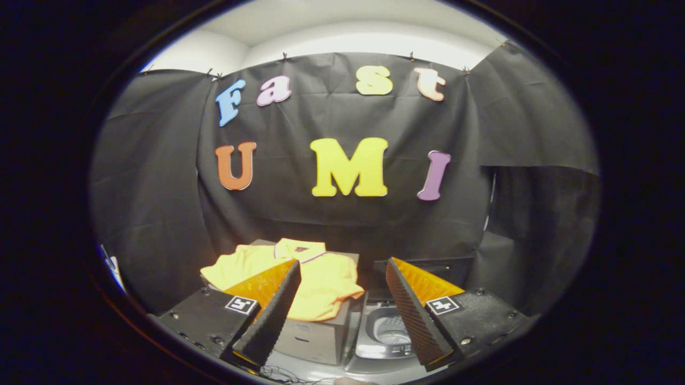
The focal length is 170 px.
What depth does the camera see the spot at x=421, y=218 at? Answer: 858 mm
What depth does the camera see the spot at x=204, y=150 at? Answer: 802 mm
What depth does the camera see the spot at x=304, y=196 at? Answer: 841 mm
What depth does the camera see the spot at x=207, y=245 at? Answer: 829 mm
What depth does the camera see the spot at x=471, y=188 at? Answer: 752 mm
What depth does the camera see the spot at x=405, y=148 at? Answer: 775 mm
